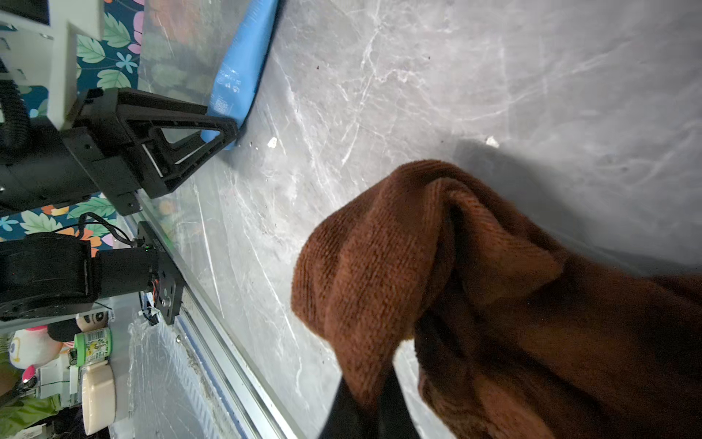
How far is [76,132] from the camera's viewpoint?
15.9 cm

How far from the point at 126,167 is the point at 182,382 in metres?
0.301

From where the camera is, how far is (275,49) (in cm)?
21.5

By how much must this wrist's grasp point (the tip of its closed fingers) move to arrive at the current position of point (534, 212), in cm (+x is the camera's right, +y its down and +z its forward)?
(7.3, -5.1, 1.0)

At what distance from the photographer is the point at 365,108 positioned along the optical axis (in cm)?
15.7

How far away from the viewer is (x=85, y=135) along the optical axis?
161 mm

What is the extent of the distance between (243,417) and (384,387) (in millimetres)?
253

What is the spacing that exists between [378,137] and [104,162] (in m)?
0.187

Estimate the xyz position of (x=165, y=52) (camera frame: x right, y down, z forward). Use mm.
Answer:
(-314, -241, 393)

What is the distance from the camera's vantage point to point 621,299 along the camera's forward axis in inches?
3.24

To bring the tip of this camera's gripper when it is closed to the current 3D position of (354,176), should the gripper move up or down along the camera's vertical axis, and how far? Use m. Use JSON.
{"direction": "up", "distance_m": 0.074}

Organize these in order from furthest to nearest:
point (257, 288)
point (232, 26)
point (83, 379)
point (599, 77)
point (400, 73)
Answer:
1. point (83, 379)
2. point (232, 26)
3. point (257, 288)
4. point (400, 73)
5. point (599, 77)

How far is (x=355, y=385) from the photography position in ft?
0.212

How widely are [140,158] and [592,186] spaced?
0.894 ft

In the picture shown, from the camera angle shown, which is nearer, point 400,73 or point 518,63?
point 518,63

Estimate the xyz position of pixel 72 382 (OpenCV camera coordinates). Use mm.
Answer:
(-724, 394, 620)

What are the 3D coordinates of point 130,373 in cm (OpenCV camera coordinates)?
(-47.2, 30.4, 50.4)

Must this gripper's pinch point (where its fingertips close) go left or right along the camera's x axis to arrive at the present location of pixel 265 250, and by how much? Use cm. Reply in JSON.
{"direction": "left", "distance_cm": 8.8}

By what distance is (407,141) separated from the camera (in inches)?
5.51

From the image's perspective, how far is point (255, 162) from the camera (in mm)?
234

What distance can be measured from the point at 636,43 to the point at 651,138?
0.032 meters

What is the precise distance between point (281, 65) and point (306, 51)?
33 mm

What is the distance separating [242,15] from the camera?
0.249 metres

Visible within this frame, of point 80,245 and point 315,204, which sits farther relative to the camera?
point 80,245

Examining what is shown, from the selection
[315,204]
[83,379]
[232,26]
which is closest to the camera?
[315,204]

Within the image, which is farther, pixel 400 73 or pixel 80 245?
pixel 80 245

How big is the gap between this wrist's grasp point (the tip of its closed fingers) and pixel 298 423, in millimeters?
157
